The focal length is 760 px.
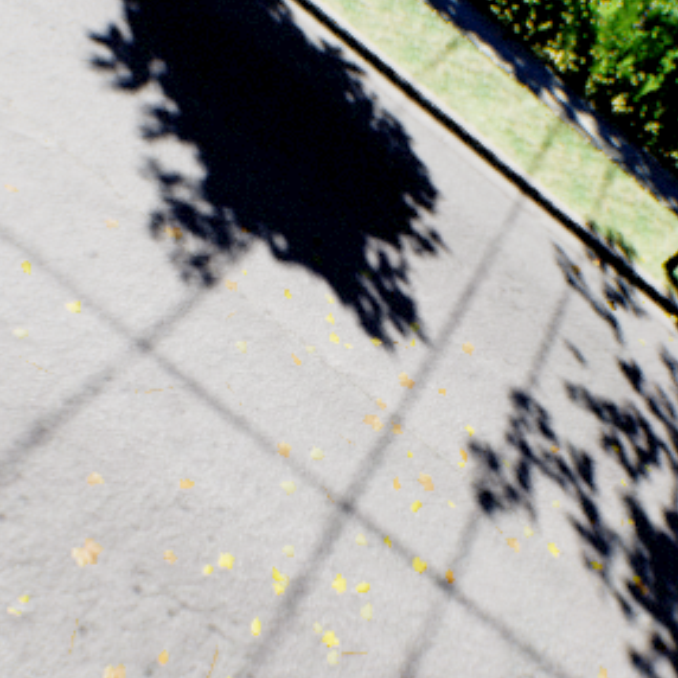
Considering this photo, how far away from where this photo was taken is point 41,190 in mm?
5507

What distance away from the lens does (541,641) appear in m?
5.42

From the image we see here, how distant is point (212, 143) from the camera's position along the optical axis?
22.3ft

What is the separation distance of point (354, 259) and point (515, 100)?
15.5ft

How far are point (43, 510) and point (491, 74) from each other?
8.48 m

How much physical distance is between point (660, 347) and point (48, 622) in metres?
7.21

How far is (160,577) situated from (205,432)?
3.45 ft

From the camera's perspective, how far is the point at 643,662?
19.0 ft

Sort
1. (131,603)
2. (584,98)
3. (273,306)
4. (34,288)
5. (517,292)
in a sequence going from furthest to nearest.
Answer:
(584,98) > (517,292) > (273,306) > (34,288) > (131,603)

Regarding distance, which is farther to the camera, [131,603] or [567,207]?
[567,207]

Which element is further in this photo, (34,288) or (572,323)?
(572,323)

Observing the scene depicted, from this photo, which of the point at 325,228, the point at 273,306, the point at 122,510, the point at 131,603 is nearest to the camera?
the point at 131,603

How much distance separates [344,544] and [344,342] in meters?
1.76

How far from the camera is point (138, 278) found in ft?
18.0

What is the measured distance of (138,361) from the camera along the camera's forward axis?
5074mm

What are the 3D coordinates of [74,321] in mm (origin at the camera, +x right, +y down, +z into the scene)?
(-1766, -107, 5004)

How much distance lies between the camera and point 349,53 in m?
9.02

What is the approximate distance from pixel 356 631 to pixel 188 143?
4.27 meters

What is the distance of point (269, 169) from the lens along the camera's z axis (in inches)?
275

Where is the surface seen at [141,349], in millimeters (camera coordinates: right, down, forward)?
(-1359, 84, 5137)

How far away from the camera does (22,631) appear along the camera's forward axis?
12.3 feet

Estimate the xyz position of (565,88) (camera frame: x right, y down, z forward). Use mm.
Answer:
(3280, -3614, 11389)

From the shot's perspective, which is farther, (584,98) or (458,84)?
(584,98)
